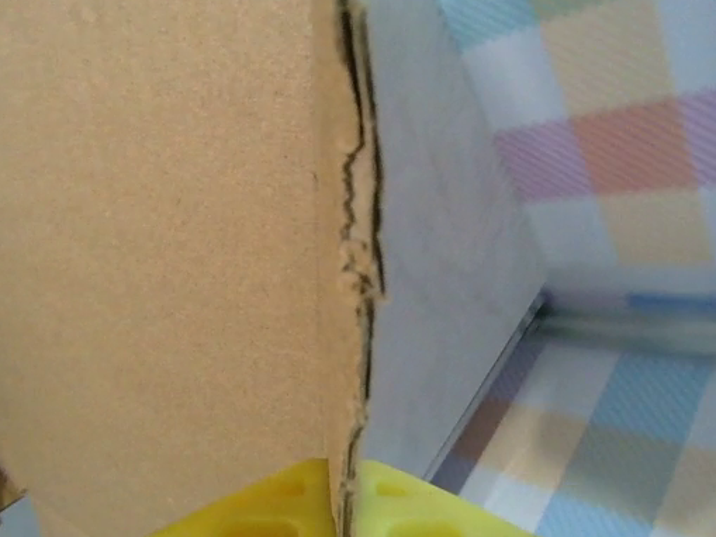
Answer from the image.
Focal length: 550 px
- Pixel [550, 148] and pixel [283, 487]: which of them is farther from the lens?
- pixel [550, 148]
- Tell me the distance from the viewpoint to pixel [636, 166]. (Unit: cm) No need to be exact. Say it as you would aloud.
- fifty centimetres
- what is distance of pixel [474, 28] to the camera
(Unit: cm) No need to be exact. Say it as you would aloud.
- fifty centimetres
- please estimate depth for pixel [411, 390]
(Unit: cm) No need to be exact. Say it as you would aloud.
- forty-nine centimetres
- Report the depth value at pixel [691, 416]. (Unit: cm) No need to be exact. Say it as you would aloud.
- fifty-two centimetres
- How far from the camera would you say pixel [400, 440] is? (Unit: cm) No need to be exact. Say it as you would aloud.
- forty-nine centimetres
